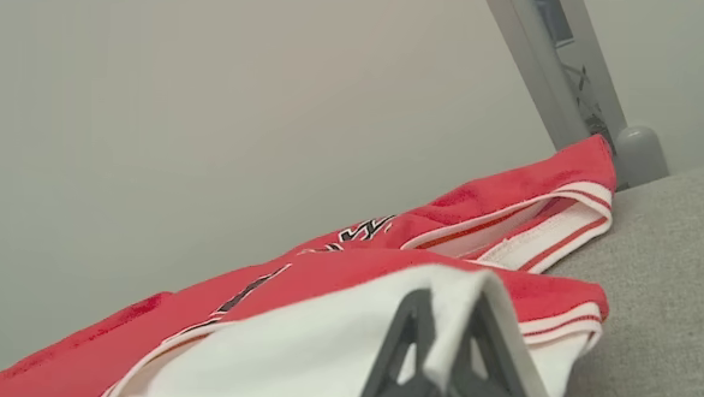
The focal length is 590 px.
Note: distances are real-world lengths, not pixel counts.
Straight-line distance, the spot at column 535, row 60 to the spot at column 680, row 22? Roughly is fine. approx 123 millimetres
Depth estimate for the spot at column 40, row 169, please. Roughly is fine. The spot at column 40, row 169 sits about 753 millimetres away.
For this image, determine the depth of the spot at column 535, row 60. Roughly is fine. It's 520 millimetres away.
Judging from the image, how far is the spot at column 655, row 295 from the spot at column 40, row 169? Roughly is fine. I'd say 733 millimetres.
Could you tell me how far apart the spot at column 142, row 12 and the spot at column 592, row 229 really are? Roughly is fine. About 506 millimetres, straight-line.
